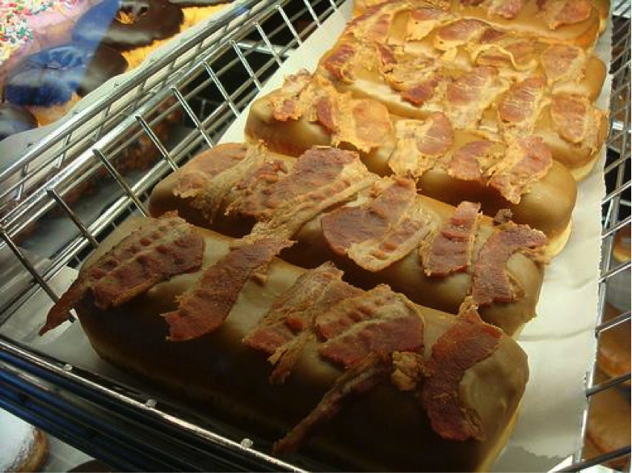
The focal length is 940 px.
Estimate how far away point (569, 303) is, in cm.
35.5
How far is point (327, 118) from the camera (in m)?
0.402
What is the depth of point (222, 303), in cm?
32.2
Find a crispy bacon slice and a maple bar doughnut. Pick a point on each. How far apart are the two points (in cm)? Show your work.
Crispy bacon slice: pixel (133, 265), depth ~ 33.4 cm
Maple bar doughnut: pixel (363, 228), depth ~ 35.1 cm
Difference in the image plane ~ 8.4 cm
Depth difference = 35.1 - 33.4 = 1.7 cm
Total distance = sqrt(difference in the image plane**2 + depth difference**2) = sqrt(8.4**2 + 1.7**2) = 8.6 cm
